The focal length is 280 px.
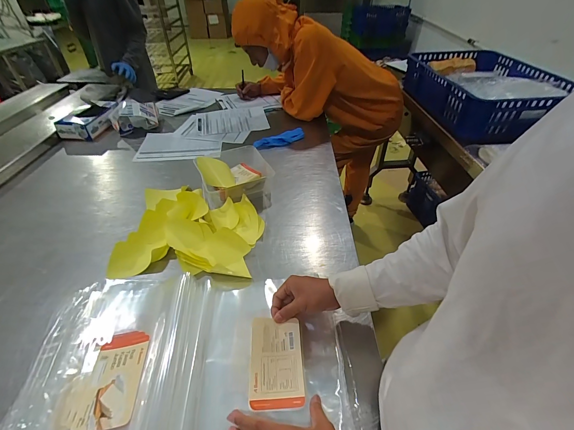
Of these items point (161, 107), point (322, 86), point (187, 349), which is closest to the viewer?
point (187, 349)

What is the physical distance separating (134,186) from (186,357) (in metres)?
0.594

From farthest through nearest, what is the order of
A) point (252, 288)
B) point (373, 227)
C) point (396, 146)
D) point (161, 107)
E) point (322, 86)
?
point (396, 146) → point (373, 227) → point (161, 107) → point (322, 86) → point (252, 288)

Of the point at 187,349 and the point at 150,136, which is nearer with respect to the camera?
the point at 187,349

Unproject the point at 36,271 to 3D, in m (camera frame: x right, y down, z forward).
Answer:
(-0.533, 0.120, 0.603)

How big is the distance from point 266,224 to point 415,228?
1648 millimetres

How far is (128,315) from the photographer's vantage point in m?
0.537

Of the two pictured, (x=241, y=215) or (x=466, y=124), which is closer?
(x=241, y=215)

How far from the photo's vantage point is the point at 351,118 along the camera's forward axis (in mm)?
1177

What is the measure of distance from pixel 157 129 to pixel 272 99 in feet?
1.725

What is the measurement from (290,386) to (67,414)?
1.040ft

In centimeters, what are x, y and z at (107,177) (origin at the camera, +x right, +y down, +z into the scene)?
(-56.6, -11.9, 89.4)

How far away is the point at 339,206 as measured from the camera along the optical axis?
772 mm

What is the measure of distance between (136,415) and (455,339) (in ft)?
1.393

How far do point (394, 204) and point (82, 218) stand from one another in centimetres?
185.8

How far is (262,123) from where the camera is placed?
1154 mm

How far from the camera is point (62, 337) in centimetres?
47.8

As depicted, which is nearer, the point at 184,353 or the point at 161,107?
the point at 184,353

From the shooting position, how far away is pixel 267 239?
26.63 inches

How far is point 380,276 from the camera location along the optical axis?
1.418 ft

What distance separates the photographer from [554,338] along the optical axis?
0.570 feet

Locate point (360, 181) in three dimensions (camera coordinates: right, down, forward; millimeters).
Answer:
(440, -200, 1700)

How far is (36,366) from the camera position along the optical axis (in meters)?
0.439
